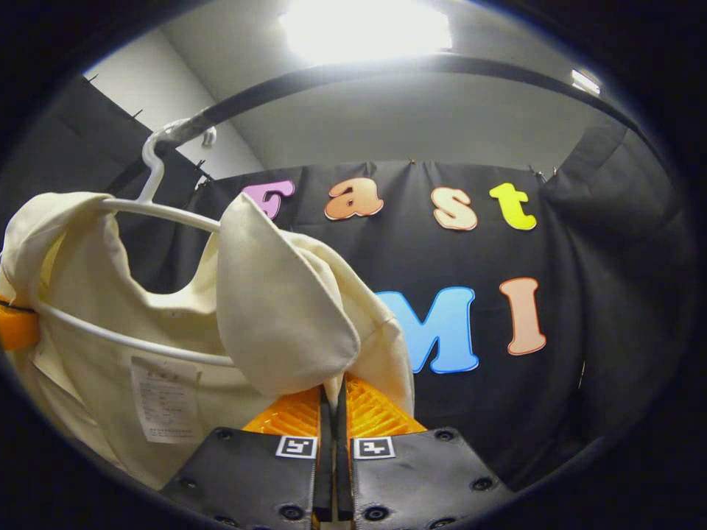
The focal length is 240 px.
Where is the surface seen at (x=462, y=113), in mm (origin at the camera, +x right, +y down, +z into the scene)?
(940, -1424, 1417)

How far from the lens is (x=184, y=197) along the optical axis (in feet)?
3.135

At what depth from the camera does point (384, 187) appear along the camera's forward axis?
91.2 cm

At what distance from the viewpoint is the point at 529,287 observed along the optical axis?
0.627 meters

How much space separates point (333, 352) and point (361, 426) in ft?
0.131

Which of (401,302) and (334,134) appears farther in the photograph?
(334,134)

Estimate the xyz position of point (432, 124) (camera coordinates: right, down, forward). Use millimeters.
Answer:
(701, -1363, 1600)

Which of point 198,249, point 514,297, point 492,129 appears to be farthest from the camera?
point 492,129

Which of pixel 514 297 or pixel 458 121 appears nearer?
pixel 514 297

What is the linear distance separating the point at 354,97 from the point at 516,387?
219.4 cm

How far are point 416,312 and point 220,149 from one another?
6.543ft

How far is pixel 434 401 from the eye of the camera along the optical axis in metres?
0.538

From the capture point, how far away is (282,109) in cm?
152.7

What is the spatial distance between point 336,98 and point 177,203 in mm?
1495

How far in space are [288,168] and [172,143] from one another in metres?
1.043

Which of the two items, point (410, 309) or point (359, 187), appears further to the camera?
point (359, 187)

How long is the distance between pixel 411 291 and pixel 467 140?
1920 millimetres

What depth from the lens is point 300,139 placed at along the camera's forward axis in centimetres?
189.0

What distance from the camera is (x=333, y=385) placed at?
105mm

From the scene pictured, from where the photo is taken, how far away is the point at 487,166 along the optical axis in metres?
0.925

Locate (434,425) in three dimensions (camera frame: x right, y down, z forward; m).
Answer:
(0.246, 0.521, 0.502)

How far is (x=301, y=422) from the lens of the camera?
0.251 feet

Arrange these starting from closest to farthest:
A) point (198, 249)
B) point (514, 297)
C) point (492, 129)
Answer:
point (514, 297) < point (198, 249) < point (492, 129)
